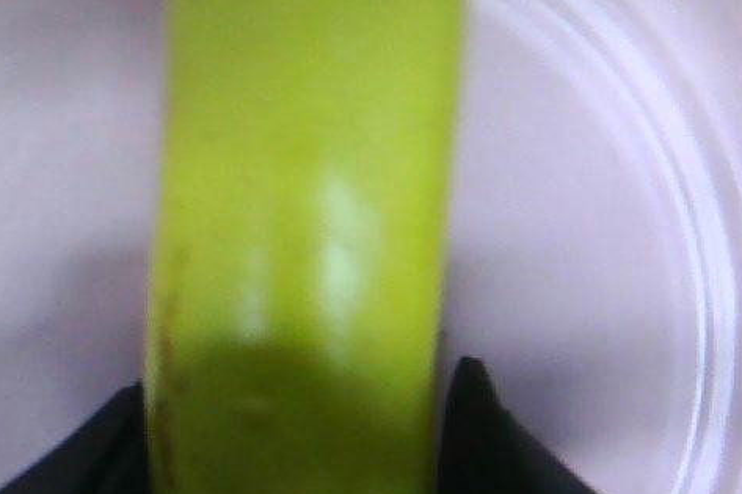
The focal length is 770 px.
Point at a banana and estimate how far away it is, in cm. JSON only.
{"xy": [303, 250], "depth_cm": 9.0}
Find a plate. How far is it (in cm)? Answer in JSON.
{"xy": [632, 250], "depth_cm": 14.0}
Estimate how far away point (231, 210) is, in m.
0.09
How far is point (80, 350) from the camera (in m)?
0.13
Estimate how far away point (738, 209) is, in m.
0.14
